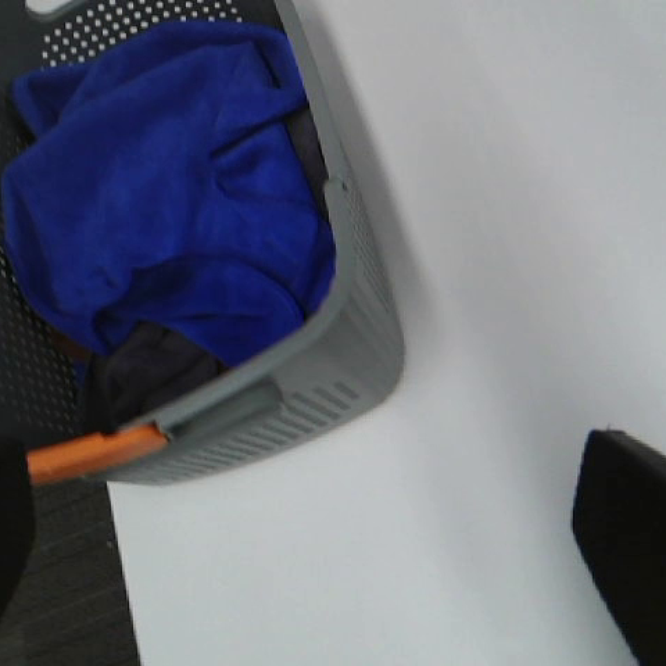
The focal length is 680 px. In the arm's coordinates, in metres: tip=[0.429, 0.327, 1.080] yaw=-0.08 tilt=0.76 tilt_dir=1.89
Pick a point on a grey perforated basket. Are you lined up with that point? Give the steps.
Grey perforated basket: at (343, 348)
Going straight down, the gripper lands at: (485, 523)
Offset right in the image ≈ -0.053 m
Offset up in the image ≈ 0.083 m
Image right, in the arm's axes = (cos(yaw), sin(yaw)) = (cos(-0.08), sin(-0.08)) = (0.997, -0.080)
Image up, in the arm's axes = (-sin(yaw), cos(yaw)) = (0.080, 0.997)
Move = offset right × image right + offset up × image up = -0.053 × (0.997, -0.080) + 0.083 × (0.080, 0.997) = (-0.046, 0.087) m
Goal = tip + move = (0.429, 0.327) + (-0.046, 0.087) = (0.383, 0.414) m
Length of the move = √((-0.046)² + 0.087²) = 0.098 m
Lined up (within 0.02 m)? 0.098 ≥ 0.02, so no
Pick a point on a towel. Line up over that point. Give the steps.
Towel: at (160, 210)
Going straight down, the gripper lands at: (485, 523)
Offset right in the image ≈ -0.218 m
Offset up in the image ≈ 0.224 m
Image right, in the arm's axes = (cos(yaw), sin(yaw)) = (cos(-0.08), sin(-0.08)) = (0.997, -0.080)
Image up, in the arm's axes = (-sin(yaw), cos(yaw)) = (0.080, 0.997)
Move = offset right × image right + offset up × image up = -0.218 × (0.997, -0.080) + 0.224 × (0.080, 0.997) = (-0.199, 0.241) m
Goal = tip + move = (0.429, 0.327) + (-0.199, 0.241) = (0.230, 0.568) m
Length of the move = √((-0.199)² + 0.241²) = 0.313 m
Already lined up (within 0.02 m)? 0.313 ≥ 0.02, so no
